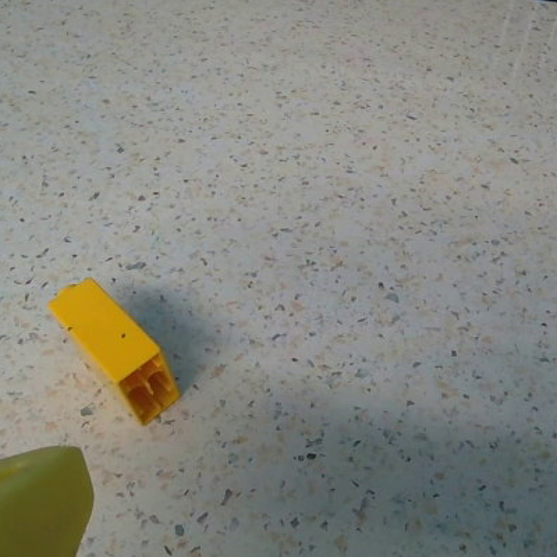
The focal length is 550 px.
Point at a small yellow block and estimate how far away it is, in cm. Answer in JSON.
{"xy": [117, 346], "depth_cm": 15.7}
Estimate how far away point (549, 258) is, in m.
0.231
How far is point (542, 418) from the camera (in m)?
0.185
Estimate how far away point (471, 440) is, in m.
0.179
